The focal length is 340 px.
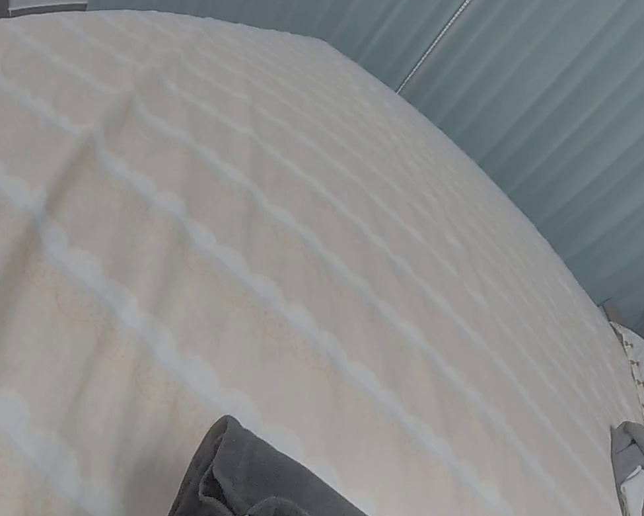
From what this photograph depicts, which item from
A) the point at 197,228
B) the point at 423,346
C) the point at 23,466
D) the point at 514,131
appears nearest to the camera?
the point at 23,466

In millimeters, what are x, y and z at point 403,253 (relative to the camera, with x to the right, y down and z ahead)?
(84, -7, 362)

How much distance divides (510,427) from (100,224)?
0.377 meters

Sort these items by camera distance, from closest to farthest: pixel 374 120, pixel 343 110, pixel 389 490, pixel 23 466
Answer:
pixel 23 466 < pixel 389 490 < pixel 343 110 < pixel 374 120

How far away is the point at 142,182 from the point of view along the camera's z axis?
22.1 cm

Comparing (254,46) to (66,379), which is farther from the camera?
(254,46)

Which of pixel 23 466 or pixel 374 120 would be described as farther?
pixel 374 120

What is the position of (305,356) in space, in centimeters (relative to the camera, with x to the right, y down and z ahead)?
(-0.9, 5.9, 20.2)

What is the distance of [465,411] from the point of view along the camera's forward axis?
0.259 m

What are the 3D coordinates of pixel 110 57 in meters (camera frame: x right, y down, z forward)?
(-0.225, -0.244, 0.334)

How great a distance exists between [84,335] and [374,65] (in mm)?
1511

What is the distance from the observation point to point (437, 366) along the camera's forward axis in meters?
0.274

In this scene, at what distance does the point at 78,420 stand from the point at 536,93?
1.624m

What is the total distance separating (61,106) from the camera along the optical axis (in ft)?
0.775

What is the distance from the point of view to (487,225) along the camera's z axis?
26.00 inches

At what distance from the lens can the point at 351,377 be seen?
21.2 centimetres

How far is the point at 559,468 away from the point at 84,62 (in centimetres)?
67.7

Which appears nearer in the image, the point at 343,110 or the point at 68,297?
the point at 68,297

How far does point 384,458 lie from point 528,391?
266 mm

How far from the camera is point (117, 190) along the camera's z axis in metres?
0.204

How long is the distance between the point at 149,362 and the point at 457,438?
8.91 inches

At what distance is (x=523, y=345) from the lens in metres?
0.416

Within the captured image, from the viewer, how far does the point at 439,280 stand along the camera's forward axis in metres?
0.371
